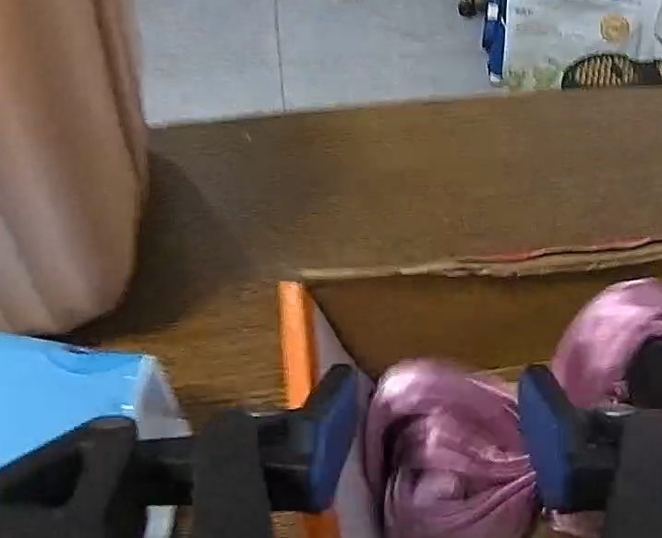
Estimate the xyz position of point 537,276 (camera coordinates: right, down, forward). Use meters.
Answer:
(0.063, 0.003, 0.205)

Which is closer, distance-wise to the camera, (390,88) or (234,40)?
(390,88)

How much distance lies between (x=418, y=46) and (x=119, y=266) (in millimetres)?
1670

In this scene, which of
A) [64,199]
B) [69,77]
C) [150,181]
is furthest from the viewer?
[150,181]

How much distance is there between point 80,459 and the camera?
0.294 feet

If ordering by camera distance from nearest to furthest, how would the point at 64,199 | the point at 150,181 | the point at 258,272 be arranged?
the point at 64,199
the point at 258,272
the point at 150,181

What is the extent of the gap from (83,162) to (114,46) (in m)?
0.035

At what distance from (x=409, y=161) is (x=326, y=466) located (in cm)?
24.6

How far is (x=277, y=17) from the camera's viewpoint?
6.155 ft

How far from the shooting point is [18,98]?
0.557ft

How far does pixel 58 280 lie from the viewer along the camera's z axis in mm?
223

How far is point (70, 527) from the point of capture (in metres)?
0.070

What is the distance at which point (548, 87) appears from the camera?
1.427m

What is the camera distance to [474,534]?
0.564 feet

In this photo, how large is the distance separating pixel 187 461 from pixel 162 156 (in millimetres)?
261

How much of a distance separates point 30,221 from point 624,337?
18.3cm

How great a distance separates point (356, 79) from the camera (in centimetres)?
166.9

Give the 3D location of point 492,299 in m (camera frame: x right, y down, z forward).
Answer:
(0.050, 0.010, 0.209)

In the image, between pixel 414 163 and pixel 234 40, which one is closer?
pixel 414 163

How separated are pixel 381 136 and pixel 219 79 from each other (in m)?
1.440

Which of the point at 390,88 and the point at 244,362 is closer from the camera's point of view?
the point at 244,362

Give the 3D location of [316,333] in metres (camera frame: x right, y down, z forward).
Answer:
(-0.004, 0.018, 0.191)

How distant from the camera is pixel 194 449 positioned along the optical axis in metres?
0.098
